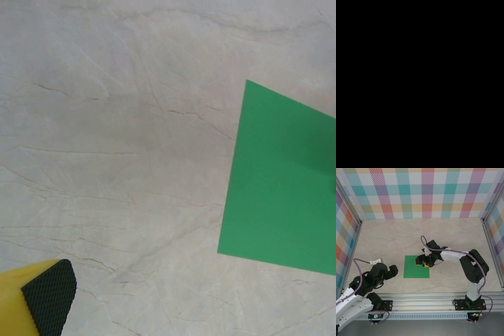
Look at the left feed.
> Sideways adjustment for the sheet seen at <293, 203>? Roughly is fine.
Right: 10 cm.
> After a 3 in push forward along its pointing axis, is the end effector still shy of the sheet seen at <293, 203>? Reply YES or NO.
YES.
